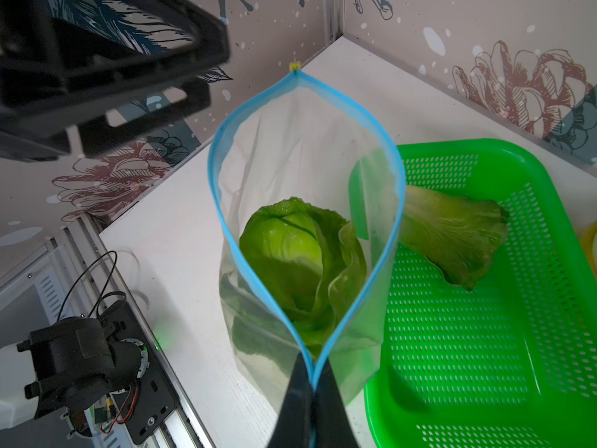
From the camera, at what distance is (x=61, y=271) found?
1.645ft

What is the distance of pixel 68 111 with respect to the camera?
0.087 metres

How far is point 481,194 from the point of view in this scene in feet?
1.333

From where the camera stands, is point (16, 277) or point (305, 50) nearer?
point (16, 277)

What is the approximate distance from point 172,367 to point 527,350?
1.720ft

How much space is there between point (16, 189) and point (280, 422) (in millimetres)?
619

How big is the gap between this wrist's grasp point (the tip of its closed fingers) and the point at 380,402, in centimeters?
24.0

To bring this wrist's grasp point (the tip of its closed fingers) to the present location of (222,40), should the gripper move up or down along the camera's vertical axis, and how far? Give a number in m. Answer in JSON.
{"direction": "up", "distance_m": 0.127}

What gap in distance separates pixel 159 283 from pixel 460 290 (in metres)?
0.505

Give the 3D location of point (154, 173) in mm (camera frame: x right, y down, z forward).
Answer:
(-333, -110, 598)

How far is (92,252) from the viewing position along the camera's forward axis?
507 mm

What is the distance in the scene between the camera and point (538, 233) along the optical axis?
327mm

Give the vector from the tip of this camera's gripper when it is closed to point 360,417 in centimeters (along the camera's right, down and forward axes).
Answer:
(8.1, 19.6, 24.5)

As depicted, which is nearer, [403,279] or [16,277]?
[403,279]

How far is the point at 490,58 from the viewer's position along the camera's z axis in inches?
18.27

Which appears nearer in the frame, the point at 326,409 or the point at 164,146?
the point at 326,409

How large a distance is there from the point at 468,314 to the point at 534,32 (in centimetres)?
44.7

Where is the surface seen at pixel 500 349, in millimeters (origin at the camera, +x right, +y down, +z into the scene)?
(284, 164, 341)

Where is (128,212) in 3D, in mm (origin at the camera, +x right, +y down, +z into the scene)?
(-350, -23, 534)

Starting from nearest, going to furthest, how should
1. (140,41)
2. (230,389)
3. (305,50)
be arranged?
(230,389)
(140,41)
(305,50)

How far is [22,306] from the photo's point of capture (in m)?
0.486

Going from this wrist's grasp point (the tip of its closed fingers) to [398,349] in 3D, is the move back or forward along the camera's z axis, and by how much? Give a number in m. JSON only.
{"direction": "forward", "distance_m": 0.267}

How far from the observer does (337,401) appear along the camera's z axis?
70 millimetres

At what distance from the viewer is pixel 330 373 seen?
0.081 m

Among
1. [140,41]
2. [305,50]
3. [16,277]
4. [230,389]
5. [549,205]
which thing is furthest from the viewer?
[305,50]

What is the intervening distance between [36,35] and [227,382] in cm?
41.3

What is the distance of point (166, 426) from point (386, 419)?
320 mm
